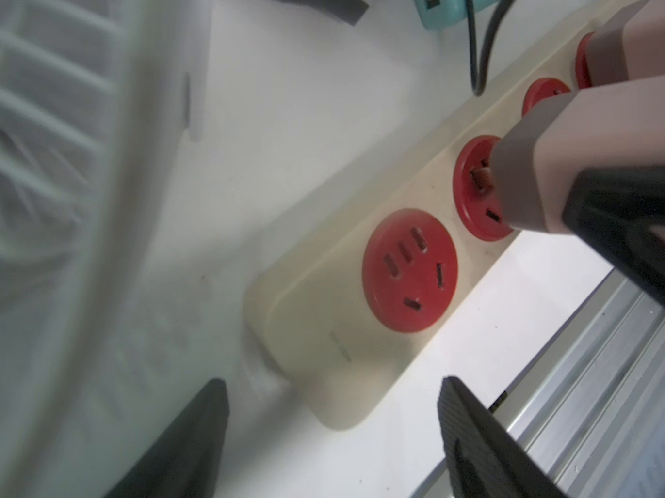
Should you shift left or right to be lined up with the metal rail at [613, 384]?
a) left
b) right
b
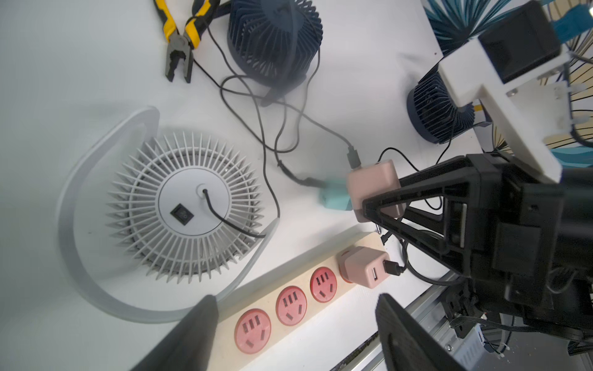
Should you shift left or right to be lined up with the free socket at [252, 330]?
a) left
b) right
a
